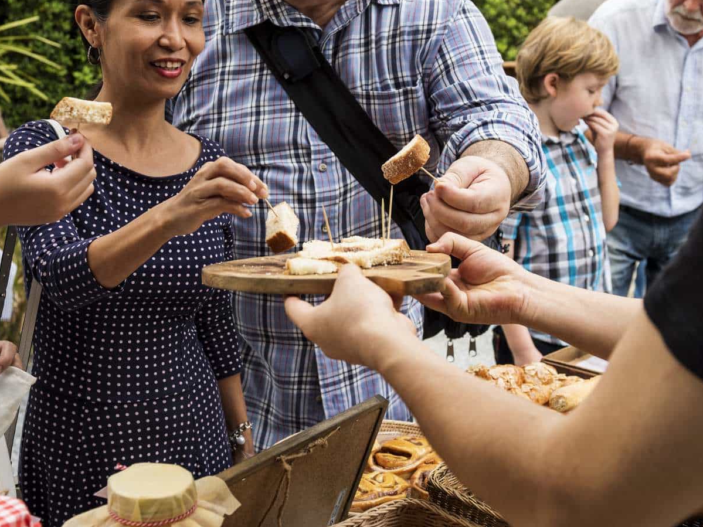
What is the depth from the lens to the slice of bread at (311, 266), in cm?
171.2
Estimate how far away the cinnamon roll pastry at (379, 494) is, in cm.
248.8
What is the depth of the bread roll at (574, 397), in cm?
265.8
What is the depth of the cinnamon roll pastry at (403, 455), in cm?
268.0
